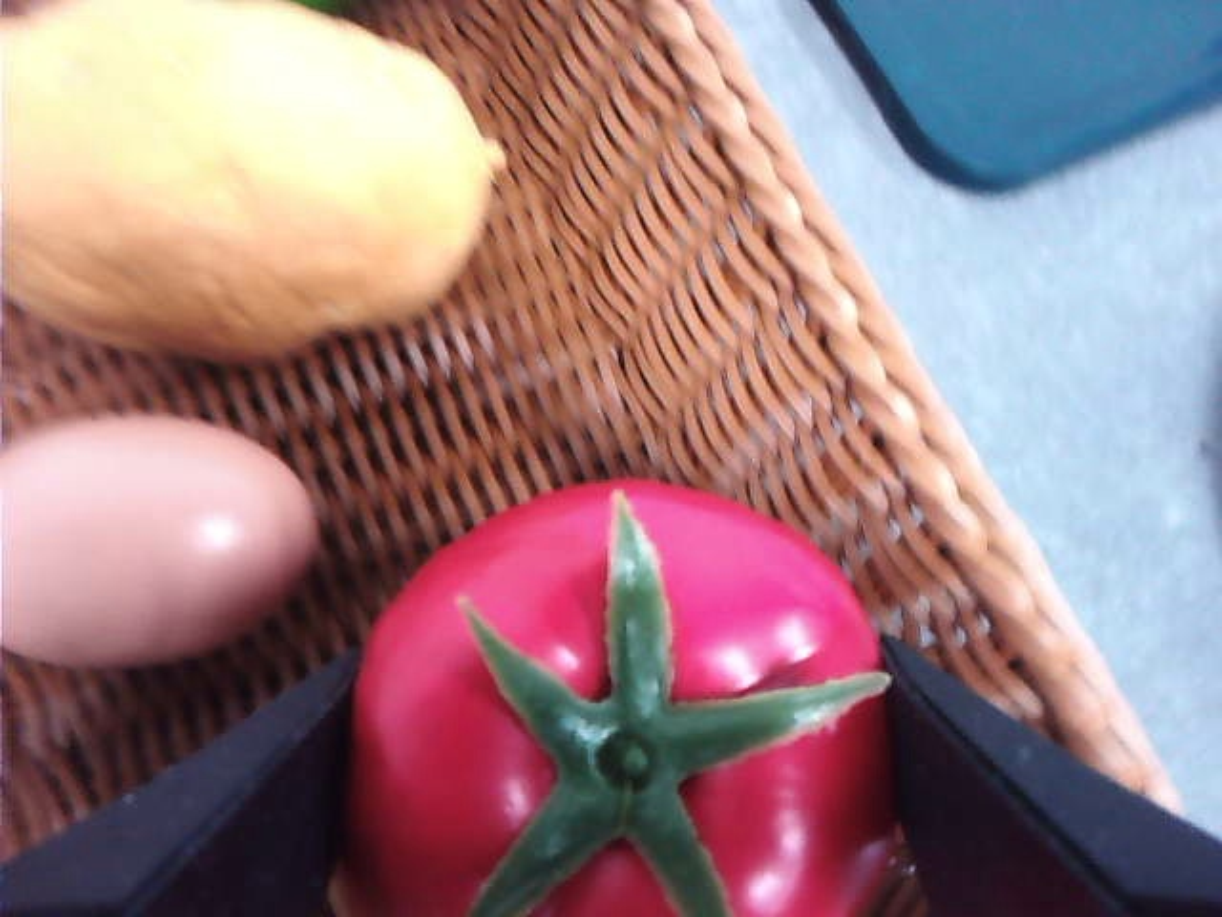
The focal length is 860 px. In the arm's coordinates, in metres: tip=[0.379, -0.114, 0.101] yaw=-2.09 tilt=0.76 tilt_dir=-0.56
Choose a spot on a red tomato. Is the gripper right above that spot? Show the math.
Red tomato: pixel (621, 726)
Spot straight below the gripper: (632, 668)
Error right in the picture ≈ -0.001 m
Error up in the picture ≈ -0.010 m
Picture right, in the arm's axes = (cos(yaw), sin(yaw)) = (cos(-2.09), sin(-2.09)) = (-0.496, -0.868)
Picture up, in the arm's axes = (-sin(yaw), cos(yaw)) = (0.868, -0.496)
Move = error right × picture right + error up × picture up = -0.001 × (-0.496, -0.868) + (-0.010) × (0.868, -0.496) = (-0.008, 0.006) m
Target = tip + move = (0.379, -0.114) + (-0.008, 0.006) = (0.371, -0.108) m
Distance to move = √((-0.008)² + 0.006²) = 0.010 m
Lined up (within 0.02 m)? 0.010 < 0.02, so yes
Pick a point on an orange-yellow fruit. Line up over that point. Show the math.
Orange-yellow fruit: pixel (212, 172)
Spot straight below the gripper: (632, 668)
Error right in the picture ≈ -0.068 m
Error up in the picture ≈ 0.079 m
Picture right, in the arm's axes = (cos(yaw), sin(yaw)) = (cos(-2.09), sin(-2.09)) = (-0.496, -0.868)
Picture up, in the arm's axes = (-sin(yaw), cos(yaw)) = (0.868, -0.496)
Move = error right × picture right + error up × picture up = -0.068 × (-0.496, -0.868) + 0.079 × (0.868, -0.496) = (0.102, 0.020) m
Target = tip + move = (0.379, -0.114) + (0.102, 0.020) = (0.481, -0.094) m
Distance to move = √(0.102² + 0.020²) = 0.104 m
Lined up already (within 0.02 m)? 0.104 ≥ 0.02, so no
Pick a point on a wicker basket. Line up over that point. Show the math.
Wicker basket: pixel (764, 344)
Spot straight below the gripper: (632, 668)
Error right in the picture ≈ 0.027 m
Error up in the picture ≈ 0.062 m
Picture right, in the arm's axes = (cos(yaw), sin(yaw)) = (cos(-2.09), sin(-2.09)) = (-0.496, -0.868)
Picture up, in the arm's axes = (-sin(yaw), cos(yaw)) = (0.868, -0.496)
Move = error right × picture right + error up × picture up = 0.027 × (-0.496, -0.868) + 0.062 × (0.868, -0.496) = (0.040, -0.054) m
Target = tip + move = (0.379, -0.114) + (0.040, -0.054) = (0.419, -0.168) m
Distance to move = √(0.040² + (-0.054)²) = 0.067 m
Lined up already (within 0.02 m)? 0.067 ≥ 0.02, so no
